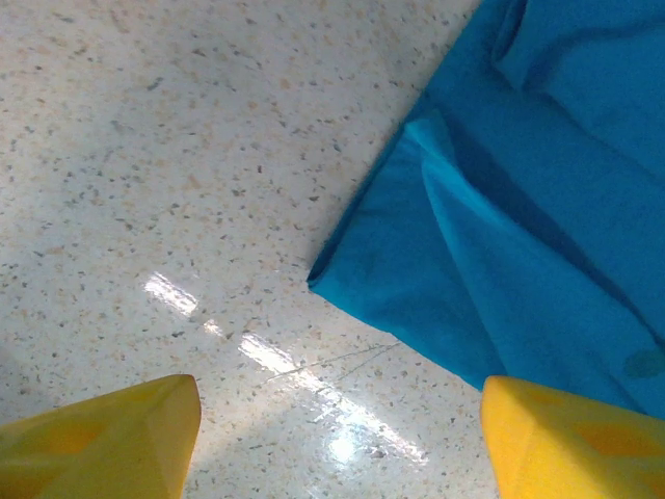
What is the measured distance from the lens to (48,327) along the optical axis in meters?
0.202

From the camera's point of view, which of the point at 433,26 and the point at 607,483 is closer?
the point at 607,483

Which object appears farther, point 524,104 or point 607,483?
point 524,104

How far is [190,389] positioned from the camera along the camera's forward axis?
9.0 cm

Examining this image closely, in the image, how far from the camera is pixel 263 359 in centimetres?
21.0

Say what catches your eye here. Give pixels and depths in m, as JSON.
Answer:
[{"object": "large teal-blue fabric t-shirt", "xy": [520, 239], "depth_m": 0.198}, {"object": "desk", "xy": [156, 156], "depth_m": 0.184}]

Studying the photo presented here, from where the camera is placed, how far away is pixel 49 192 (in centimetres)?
18.6

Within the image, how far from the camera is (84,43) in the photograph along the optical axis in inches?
6.77

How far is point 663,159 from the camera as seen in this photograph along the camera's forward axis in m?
0.192

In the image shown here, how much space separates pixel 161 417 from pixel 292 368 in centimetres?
14.0

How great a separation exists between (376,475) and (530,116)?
0.207 meters

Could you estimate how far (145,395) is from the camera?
0.079 metres

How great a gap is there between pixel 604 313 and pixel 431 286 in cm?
9.5

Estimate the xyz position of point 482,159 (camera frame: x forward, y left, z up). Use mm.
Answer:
(189, -70, 42)

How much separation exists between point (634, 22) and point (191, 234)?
0.223 metres

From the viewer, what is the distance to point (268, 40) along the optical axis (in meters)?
0.175

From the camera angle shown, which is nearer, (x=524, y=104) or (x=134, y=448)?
(x=134, y=448)

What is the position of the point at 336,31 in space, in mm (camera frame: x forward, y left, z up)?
(175, -2, 95)
